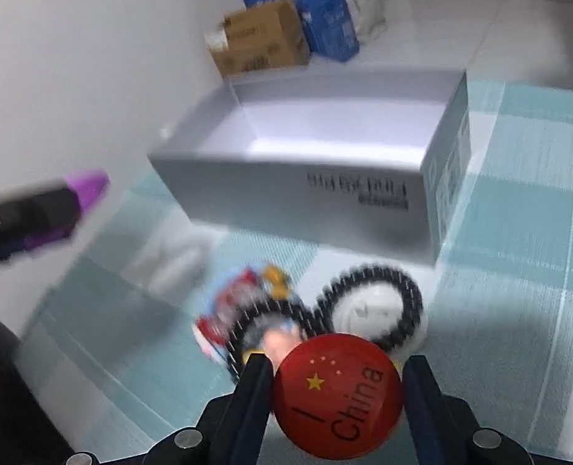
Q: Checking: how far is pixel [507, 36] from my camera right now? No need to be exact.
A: about 118 centimetres
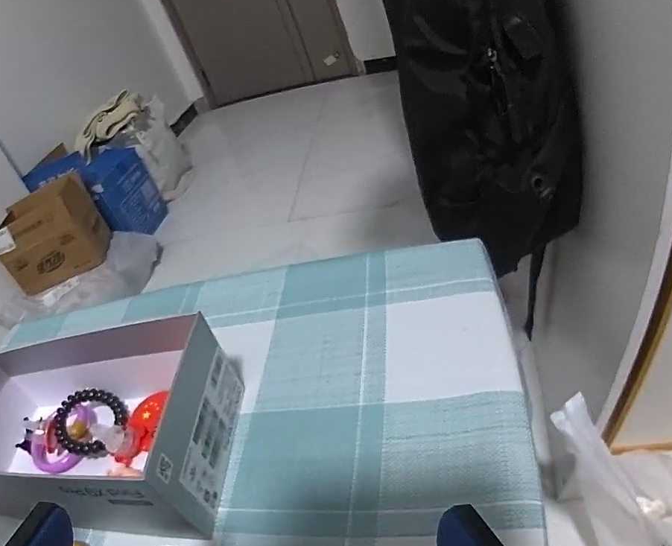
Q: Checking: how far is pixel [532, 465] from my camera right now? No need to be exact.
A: about 18 centimetres
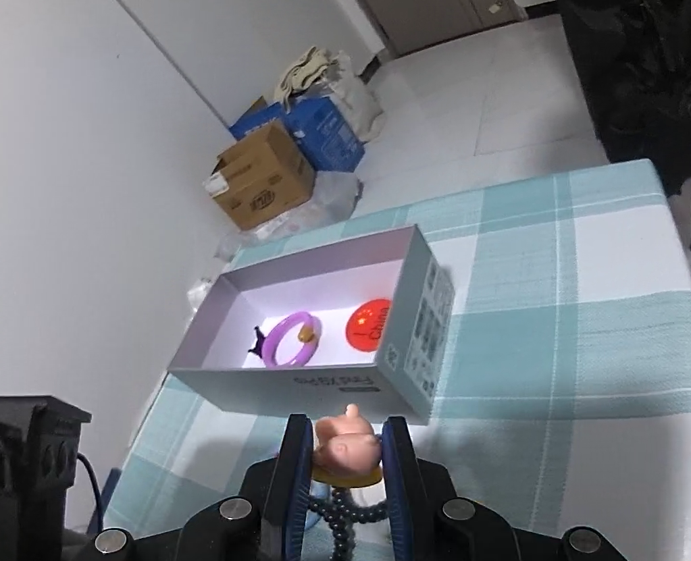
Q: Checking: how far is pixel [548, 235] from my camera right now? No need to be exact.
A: about 26 centimetres
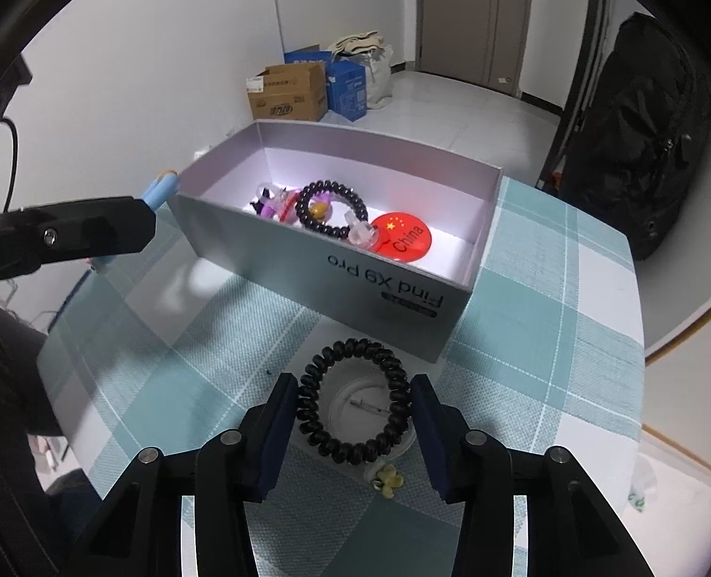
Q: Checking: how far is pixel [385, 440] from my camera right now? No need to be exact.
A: about 10 centimetres
